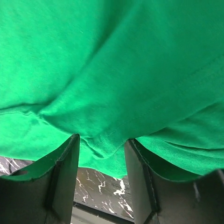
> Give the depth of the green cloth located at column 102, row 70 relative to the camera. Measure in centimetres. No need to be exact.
Roughly 13 centimetres.
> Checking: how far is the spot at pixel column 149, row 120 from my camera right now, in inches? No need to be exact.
Looks like 6 inches.
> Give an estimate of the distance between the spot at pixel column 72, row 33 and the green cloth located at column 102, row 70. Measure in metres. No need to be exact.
Close to 0.03 metres.
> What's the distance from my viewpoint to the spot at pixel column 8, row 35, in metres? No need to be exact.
I'd estimate 0.16 metres.
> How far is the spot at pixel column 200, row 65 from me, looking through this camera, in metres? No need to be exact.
It's 0.10 metres away.
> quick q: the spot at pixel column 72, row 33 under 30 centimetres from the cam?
Yes.
